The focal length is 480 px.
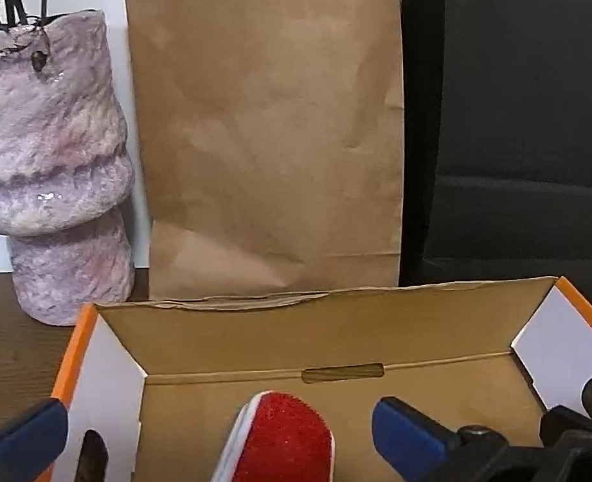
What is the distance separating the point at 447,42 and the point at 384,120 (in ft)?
0.260

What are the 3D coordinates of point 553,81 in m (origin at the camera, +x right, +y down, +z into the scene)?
(0.185, -0.114, 0.292)

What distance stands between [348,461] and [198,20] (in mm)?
311

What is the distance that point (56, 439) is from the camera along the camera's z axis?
0.113 meters

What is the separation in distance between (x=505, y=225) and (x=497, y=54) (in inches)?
4.89

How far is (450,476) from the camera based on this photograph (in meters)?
0.077

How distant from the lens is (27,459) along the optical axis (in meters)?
0.096

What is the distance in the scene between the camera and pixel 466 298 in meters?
0.310

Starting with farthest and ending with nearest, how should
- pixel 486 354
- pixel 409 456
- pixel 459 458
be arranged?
pixel 486 354, pixel 409 456, pixel 459 458

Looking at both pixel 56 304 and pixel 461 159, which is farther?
pixel 56 304

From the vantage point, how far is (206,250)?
38.2cm

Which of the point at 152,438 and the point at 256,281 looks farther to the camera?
the point at 256,281

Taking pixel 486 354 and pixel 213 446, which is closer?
pixel 213 446

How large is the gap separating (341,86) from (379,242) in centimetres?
12.0

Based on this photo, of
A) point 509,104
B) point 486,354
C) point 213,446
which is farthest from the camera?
point 486,354

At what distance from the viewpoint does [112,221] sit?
0.363 metres

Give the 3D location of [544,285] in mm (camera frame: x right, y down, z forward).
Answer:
(182, 28, 316)

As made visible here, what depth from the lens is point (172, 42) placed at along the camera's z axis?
1.080 ft

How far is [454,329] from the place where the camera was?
32.2 cm

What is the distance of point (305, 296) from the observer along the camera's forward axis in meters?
0.291

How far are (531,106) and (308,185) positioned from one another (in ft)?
0.572

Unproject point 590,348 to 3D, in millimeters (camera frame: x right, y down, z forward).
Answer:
(200, 65, 271)

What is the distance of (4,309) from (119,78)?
230mm
